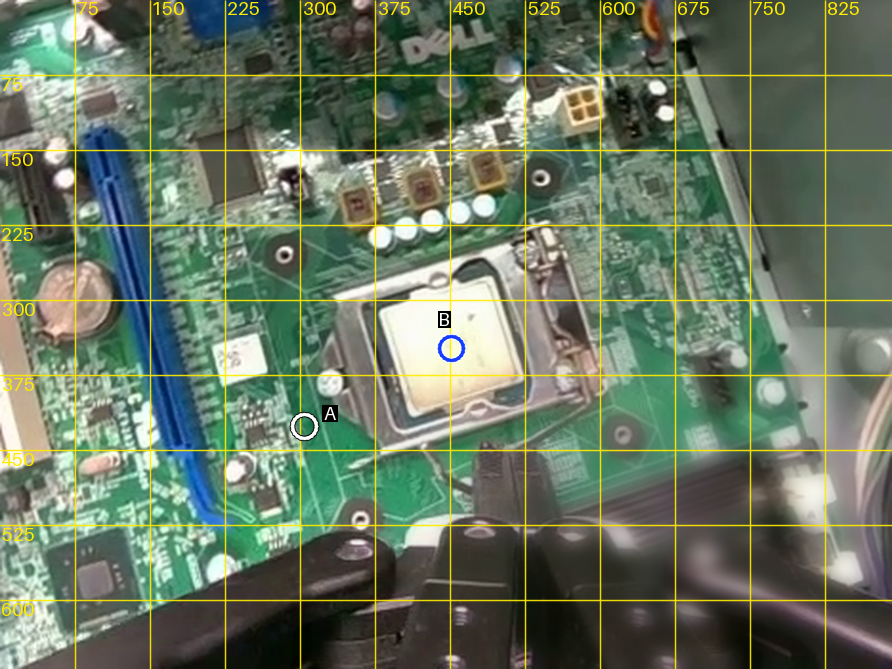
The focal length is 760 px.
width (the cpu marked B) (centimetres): 3.2
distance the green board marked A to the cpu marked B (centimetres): 4.6
